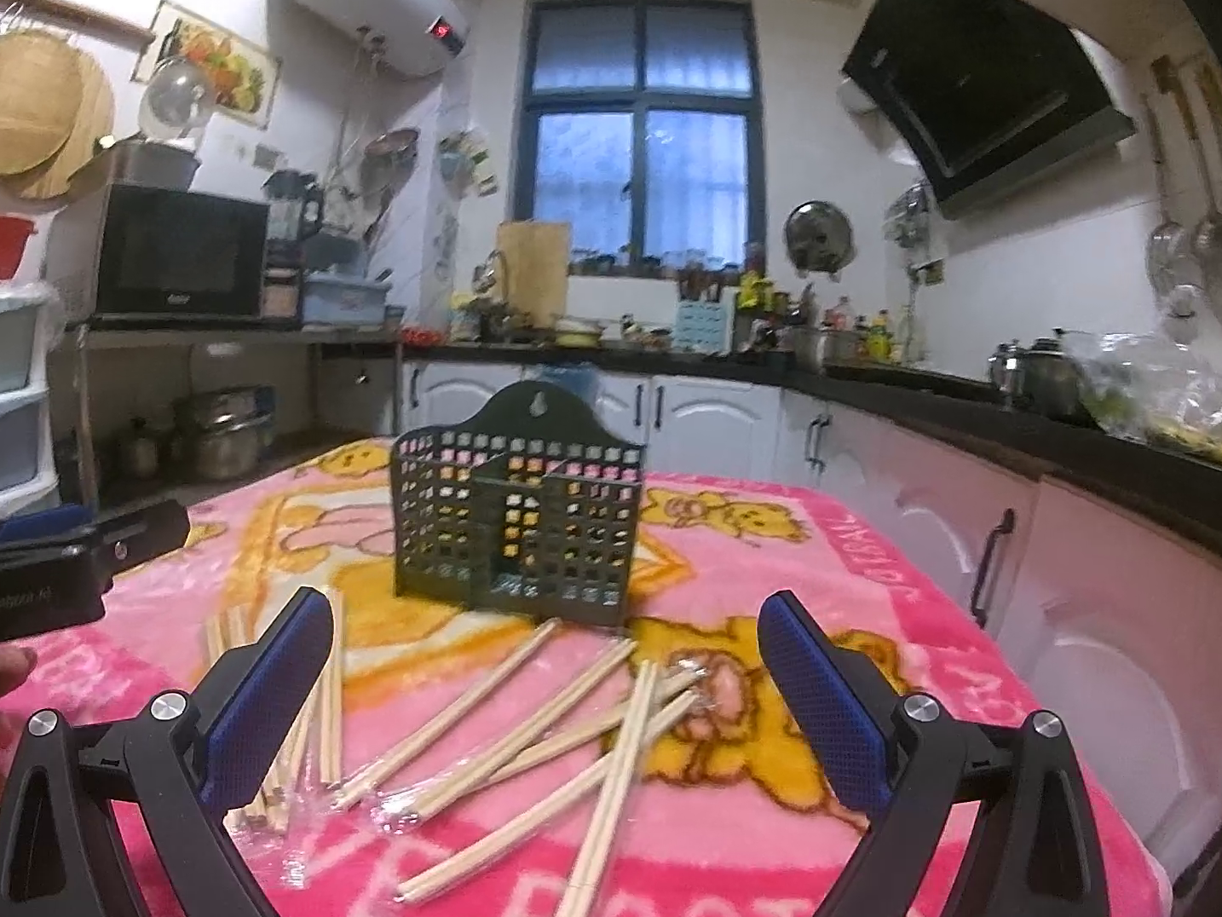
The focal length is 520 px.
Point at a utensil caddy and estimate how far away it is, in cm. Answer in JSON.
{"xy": [515, 504], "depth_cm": 36.3}
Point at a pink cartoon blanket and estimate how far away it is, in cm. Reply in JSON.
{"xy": [733, 839], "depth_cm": 16.3}
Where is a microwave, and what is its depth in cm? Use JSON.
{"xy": [132, 250], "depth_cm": 68.0}
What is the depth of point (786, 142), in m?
1.78
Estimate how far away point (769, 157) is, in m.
1.82
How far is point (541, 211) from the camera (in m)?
2.24
